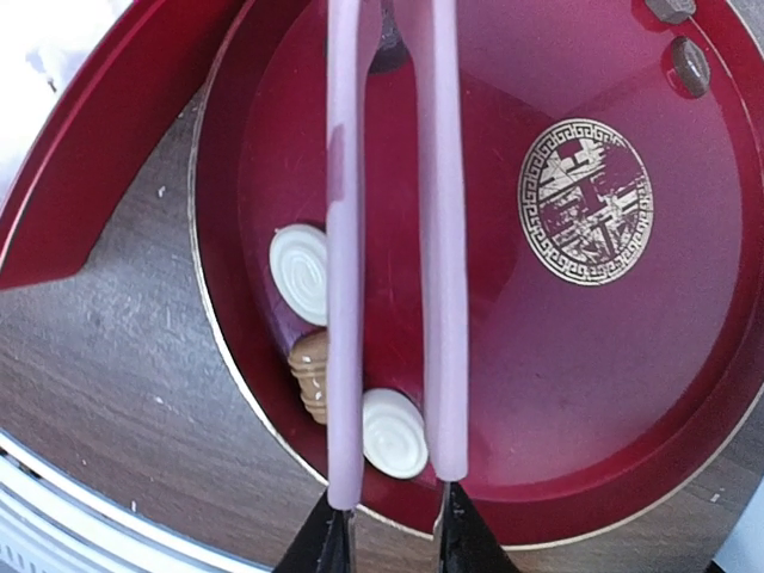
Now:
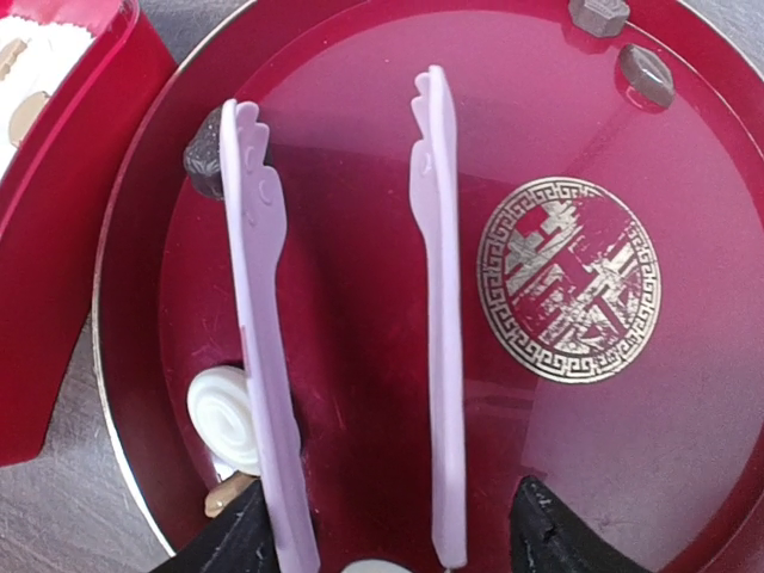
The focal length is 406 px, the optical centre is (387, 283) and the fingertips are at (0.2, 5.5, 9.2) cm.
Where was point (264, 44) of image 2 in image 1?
out of view
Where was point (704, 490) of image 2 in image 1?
[650, 398]
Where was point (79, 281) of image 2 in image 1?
[166, 107]
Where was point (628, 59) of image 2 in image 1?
[679, 48]
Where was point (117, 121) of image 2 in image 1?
out of view
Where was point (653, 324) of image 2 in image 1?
[637, 257]
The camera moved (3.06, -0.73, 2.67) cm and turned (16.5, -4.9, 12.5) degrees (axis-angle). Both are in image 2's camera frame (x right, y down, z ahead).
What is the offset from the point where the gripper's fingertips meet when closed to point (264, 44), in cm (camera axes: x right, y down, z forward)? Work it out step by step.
In image 1: out of view, so can't triangulate
Depth by eye ≈ 13.1 cm
Right of the camera ≈ -4.7 cm
Down from the camera ≈ -9.1 cm
From the fingertips = (right, down, depth) − fingertips = (-4.7, -9.1, 13.1) − (0.2, 5.5, 9.2) = (-4.9, -14.6, 3.9) cm
Between the fingers? no
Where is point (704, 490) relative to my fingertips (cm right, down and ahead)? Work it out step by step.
In image 1: (650, 398)
Lens distortion: too large to triangulate
Depth by eye ≈ 10.8 cm
Right of the camera ≈ 12.2 cm
Down from the camera ≈ 8.0 cm
From the fingertips = (right, down, depth) − fingertips = (12.2, 8.0, 10.8) − (0.2, 5.5, 9.2) = (12.0, 2.5, 1.6) cm
Between the fingers? no
